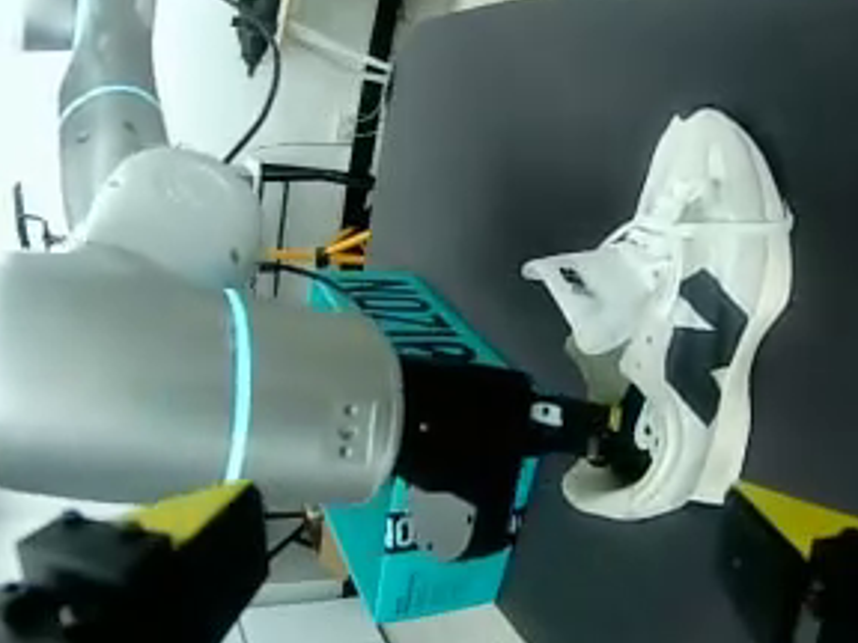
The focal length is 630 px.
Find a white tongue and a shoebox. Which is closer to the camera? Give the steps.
White tongue: at (597, 287), depth ≈ 35.3 cm
Shoebox: at (397, 578), depth ≈ 60.2 cm
Compare the depths: 35.3 < 60.2
Closer to the camera: white tongue
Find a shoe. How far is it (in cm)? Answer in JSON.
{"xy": [668, 305], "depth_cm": 37.1}
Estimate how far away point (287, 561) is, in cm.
335.9
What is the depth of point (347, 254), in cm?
272.1
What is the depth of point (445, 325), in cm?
76.6
